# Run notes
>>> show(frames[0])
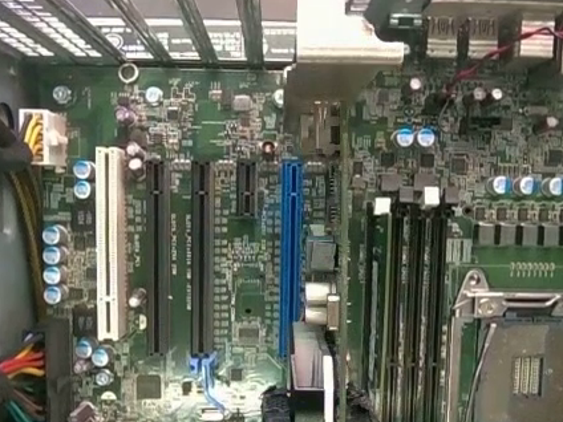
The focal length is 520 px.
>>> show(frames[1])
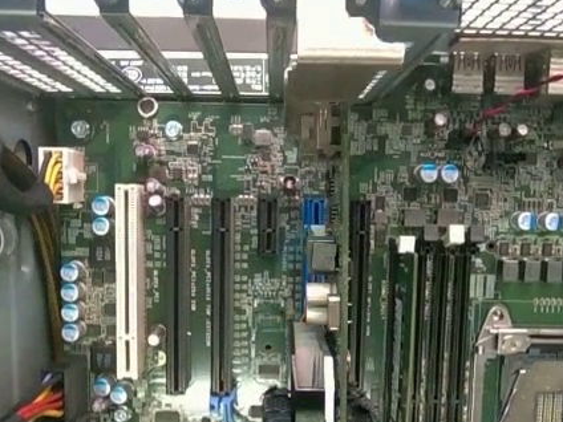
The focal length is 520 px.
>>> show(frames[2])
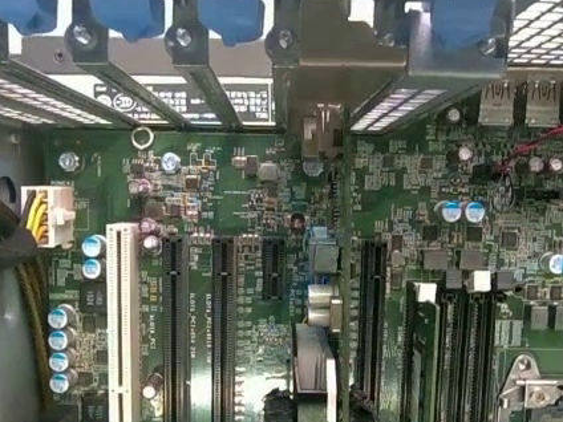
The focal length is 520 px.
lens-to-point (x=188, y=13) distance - 10.4 cm
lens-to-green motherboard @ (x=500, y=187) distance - 21.5 cm
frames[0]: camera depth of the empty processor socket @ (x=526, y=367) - 24.6 cm
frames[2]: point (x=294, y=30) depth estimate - 10.7 cm
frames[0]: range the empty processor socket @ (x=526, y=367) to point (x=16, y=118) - 26.2 cm
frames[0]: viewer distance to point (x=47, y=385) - 22.0 cm
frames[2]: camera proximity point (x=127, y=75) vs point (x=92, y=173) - Point (x=127, y=75)
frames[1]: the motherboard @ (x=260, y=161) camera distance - 23.8 cm
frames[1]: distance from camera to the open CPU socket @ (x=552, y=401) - 24.1 cm
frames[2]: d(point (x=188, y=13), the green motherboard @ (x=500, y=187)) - 15.8 cm
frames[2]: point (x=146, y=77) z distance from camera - 12.7 cm
